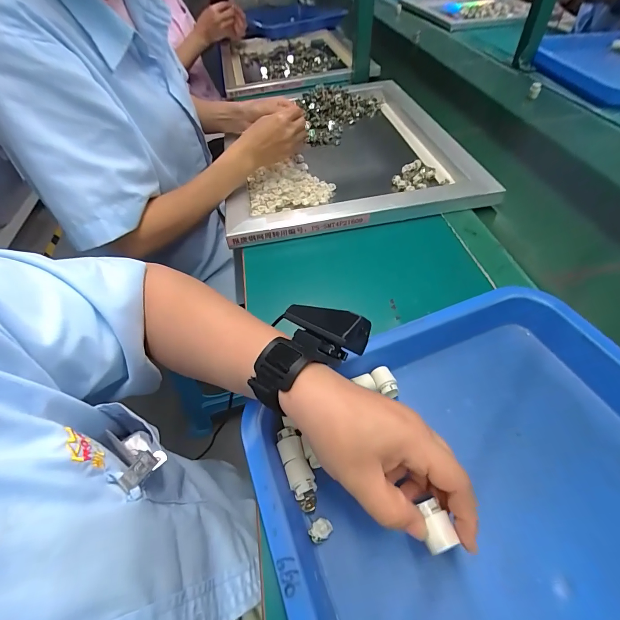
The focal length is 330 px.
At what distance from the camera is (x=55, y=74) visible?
34.3cm

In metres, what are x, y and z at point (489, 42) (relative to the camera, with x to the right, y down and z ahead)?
(0.616, -0.916, 1.141)

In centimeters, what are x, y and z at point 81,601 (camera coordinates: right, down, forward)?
(-10.4, 13.3, 15.2)

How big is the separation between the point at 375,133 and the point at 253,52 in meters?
0.826

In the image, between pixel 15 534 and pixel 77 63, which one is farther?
pixel 77 63

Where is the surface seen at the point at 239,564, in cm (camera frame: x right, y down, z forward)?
(-5.6, 20.2, 26.4)

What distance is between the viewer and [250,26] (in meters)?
1.280

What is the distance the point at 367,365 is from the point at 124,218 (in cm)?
35.5

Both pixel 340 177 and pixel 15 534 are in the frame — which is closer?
pixel 15 534

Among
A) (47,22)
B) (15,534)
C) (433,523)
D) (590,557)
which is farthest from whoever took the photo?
(47,22)

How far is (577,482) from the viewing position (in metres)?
0.276

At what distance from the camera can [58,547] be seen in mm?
156

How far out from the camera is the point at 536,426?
0.983ft

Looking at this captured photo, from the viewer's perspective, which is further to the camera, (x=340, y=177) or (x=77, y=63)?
(x=340, y=177)

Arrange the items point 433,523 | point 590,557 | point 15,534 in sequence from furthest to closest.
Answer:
point 590,557, point 433,523, point 15,534

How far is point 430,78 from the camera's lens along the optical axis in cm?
109.2

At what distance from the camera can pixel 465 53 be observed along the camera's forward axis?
3.426 ft

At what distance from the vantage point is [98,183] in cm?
39.7

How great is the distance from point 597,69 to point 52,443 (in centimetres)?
141.5

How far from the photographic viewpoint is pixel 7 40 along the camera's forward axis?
321 millimetres

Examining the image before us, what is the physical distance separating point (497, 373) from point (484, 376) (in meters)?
0.013

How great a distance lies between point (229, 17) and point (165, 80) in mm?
821

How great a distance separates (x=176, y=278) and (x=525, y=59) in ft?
3.747
